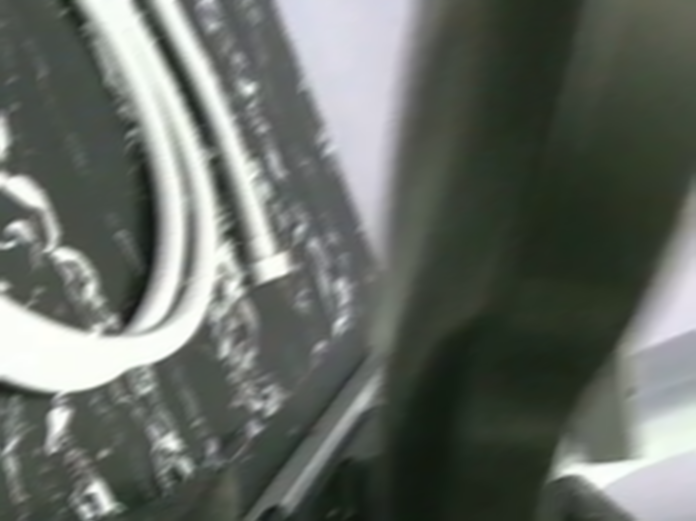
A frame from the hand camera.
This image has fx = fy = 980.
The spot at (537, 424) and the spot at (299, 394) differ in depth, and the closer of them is the spot at (537, 424).
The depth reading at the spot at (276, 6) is eighty centimetres.
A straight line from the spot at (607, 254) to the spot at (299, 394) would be fifty-six centimetres long.
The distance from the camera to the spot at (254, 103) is seventy centimetres.
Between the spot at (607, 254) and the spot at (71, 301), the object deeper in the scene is the spot at (71, 301).
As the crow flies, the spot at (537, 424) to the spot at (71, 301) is thirty-nine centimetres.
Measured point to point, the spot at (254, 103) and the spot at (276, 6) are thirteen centimetres apart.
